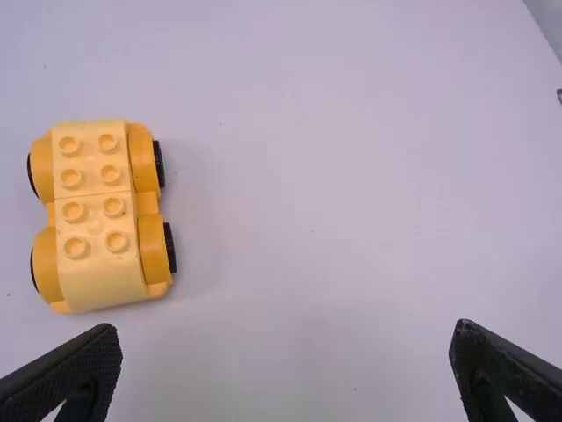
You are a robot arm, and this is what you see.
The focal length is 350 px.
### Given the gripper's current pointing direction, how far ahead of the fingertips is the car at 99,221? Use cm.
6.3

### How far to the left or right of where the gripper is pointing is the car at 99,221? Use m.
left 0.081

